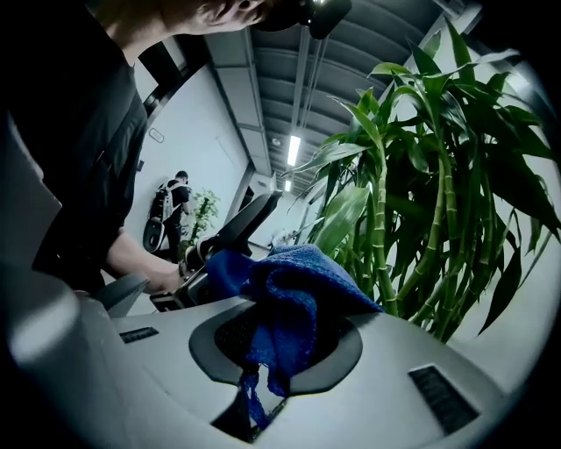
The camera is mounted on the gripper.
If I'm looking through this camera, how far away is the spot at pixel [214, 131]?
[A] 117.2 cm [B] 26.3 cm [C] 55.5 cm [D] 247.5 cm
D
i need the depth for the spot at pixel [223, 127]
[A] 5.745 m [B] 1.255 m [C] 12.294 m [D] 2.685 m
D
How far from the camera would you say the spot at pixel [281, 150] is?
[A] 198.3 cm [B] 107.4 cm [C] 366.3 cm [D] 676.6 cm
C
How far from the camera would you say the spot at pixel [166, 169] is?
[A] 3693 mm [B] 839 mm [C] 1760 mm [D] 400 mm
C
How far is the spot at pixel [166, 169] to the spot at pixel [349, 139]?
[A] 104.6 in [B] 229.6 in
A
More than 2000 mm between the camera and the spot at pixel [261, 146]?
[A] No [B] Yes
B
